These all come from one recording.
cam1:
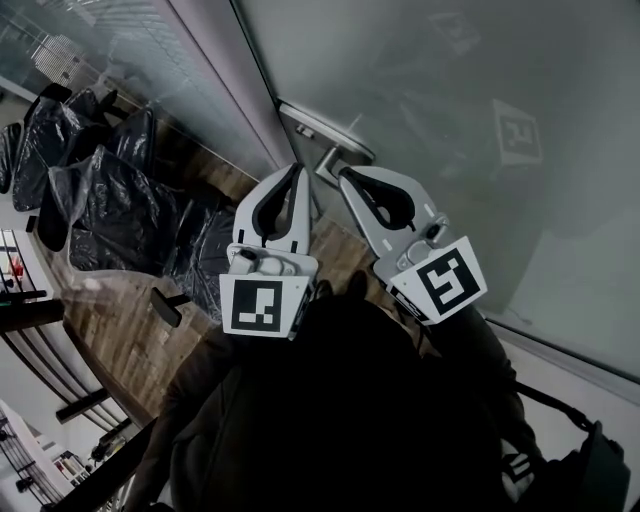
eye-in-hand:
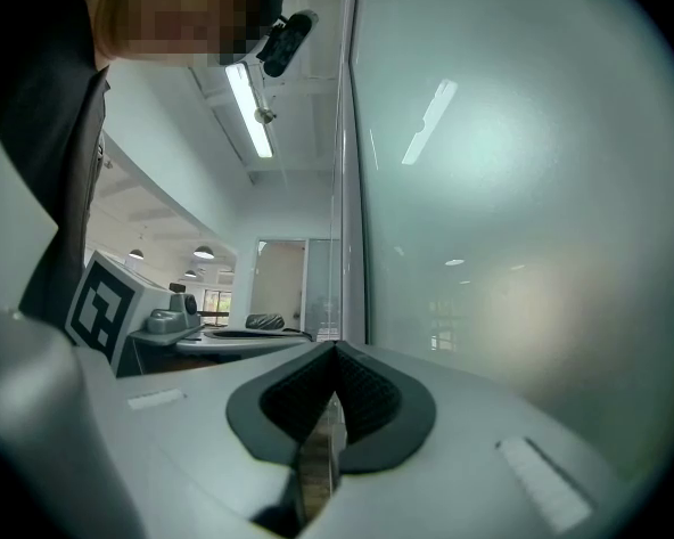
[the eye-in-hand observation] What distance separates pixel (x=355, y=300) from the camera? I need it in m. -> 0.27
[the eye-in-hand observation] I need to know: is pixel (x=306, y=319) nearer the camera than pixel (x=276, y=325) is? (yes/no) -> no
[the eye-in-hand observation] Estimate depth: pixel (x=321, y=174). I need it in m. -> 3.32
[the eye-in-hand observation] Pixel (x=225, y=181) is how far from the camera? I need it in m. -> 2.61
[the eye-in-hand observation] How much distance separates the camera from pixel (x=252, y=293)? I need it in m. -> 2.97
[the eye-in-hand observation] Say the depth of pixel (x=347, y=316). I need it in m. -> 0.27
